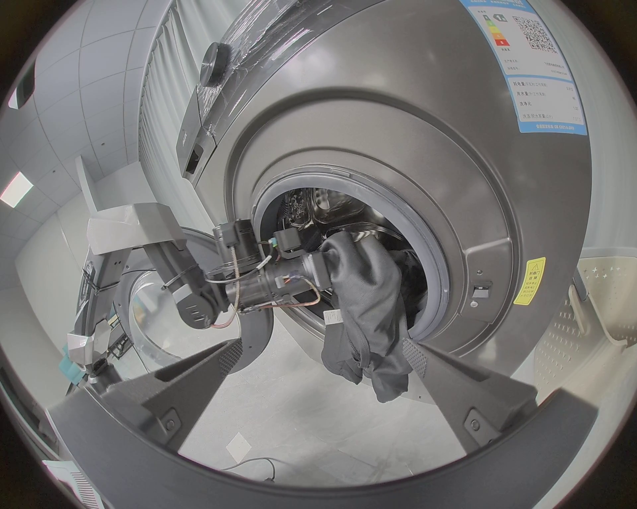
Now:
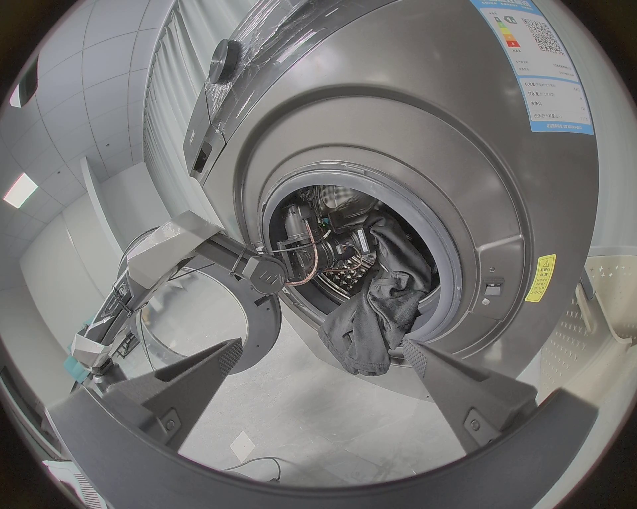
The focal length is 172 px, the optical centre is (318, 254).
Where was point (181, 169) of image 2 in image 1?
[176, 170]
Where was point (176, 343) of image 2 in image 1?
[170, 344]
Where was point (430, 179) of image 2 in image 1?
[415, 182]
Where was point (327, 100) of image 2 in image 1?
[313, 103]
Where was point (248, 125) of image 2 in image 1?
[238, 127]
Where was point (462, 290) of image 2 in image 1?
[449, 292]
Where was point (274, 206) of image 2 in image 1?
[264, 208]
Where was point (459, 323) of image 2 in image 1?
[447, 325]
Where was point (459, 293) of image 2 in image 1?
[446, 295]
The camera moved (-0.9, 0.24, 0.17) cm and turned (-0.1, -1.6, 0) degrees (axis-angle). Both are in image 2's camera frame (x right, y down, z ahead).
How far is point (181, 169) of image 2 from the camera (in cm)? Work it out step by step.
Match in image 1: (176, 170)
Lens distortion: too large to triangulate
Estimated depth ≈ 148.4 cm
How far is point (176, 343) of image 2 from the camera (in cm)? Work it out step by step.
Match in image 1: (170, 344)
Lens distortion: too large to triangulate
Estimated depth ≈ 35.6 cm
